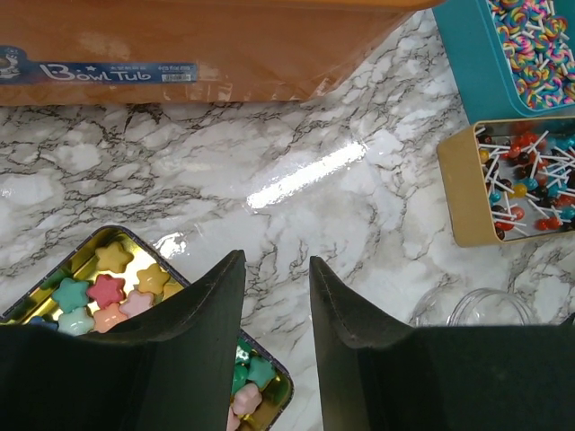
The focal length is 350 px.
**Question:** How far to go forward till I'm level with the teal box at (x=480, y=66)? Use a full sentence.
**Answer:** The remaining forward travel before the fingers are even with the teal box at (x=480, y=66) is 10.3 in.

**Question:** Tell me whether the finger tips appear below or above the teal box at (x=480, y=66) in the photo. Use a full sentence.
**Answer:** In the photo, the finger tips are below the teal box at (x=480, y=66).

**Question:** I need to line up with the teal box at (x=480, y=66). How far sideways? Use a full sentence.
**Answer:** The lateral move that lines the hand up with the teal box at (x=480, y=66) is 7.8 in right.

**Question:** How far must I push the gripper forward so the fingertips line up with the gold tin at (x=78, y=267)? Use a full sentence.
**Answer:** Looking down the gripper's axis, the fingertips are behind the gold tin at (x=78, y=267) by 2.0 in.

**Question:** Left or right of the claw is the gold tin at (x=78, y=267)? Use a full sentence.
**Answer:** The side of the gripper that the gold tin at (x=78, y=267) is on is the left.

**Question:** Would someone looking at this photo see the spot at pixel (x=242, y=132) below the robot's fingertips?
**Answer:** No.

